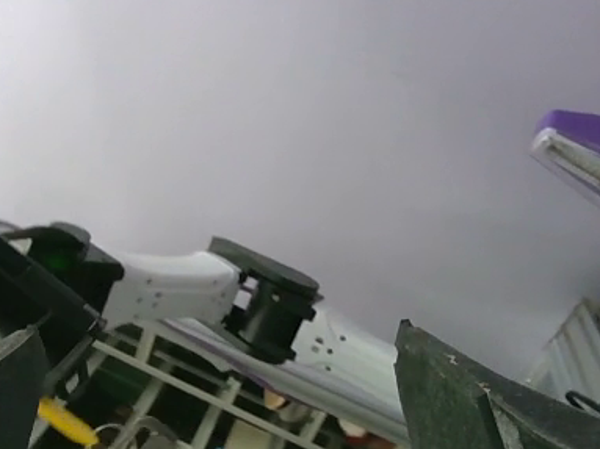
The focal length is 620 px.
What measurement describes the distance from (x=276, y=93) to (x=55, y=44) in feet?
1.046

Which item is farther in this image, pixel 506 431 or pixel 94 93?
pixel 94 93

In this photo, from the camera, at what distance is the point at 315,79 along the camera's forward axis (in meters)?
0.795

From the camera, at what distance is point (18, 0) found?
825 mm

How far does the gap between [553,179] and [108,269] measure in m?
0.572

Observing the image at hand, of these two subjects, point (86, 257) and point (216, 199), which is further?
point (216, 199)

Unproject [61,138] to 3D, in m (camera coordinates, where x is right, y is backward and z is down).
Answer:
(-0.352, -0.887, -0.127)

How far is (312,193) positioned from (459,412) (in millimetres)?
750

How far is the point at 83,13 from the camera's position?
32.10 inches

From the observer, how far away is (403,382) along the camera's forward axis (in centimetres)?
14.2

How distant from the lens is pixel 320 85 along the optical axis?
31.41 inches

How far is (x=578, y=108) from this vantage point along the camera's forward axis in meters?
0.759

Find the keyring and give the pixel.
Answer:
(68, 421)

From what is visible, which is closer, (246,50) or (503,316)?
(246,50)

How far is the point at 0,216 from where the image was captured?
0.956 metres

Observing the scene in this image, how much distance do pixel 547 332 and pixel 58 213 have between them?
0.737 m

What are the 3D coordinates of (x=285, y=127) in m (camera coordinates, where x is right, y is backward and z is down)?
(-0.020, -0.825, -0.128)

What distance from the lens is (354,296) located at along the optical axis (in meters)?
0.898
